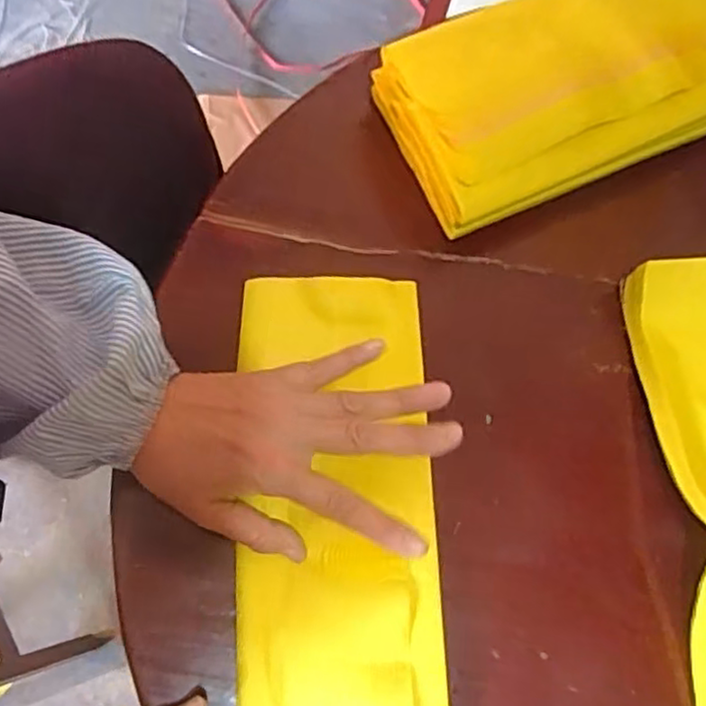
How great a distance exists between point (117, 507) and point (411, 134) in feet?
0.986

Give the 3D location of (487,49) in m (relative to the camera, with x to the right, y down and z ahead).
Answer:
(0.076, -0.177, 0.472)

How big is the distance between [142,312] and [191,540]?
132 mm

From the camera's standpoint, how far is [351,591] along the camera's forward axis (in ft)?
1.222

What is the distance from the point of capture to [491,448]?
432 millimetres

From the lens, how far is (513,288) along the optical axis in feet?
1.555

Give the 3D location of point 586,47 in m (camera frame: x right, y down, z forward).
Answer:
(0.137, -0.178, 0.483)

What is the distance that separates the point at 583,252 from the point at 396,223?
0.160 meters

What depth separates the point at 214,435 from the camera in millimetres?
357

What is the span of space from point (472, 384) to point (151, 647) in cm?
25.6

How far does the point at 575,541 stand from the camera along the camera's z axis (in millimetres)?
413

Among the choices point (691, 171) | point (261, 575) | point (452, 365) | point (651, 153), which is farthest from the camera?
point (691, 171)

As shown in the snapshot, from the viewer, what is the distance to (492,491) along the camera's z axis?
421 millimetres

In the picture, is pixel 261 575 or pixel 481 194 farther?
pixel 481 194

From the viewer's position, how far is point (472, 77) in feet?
1.525

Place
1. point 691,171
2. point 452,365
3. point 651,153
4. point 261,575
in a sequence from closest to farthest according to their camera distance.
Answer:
point 261,575 < point 452,365 < point 651,153 < point 691,171

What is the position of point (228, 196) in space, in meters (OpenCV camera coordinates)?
(-0.087, -0.099, 0.470)

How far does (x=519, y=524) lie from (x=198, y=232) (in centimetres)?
27.8

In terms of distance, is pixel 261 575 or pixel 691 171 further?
pixel 691 171

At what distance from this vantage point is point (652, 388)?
45.5 cm

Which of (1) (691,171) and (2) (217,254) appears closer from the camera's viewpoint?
(2) (217,254)

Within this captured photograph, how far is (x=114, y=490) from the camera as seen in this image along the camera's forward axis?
0.364 metres

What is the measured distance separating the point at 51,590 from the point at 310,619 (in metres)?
0.594
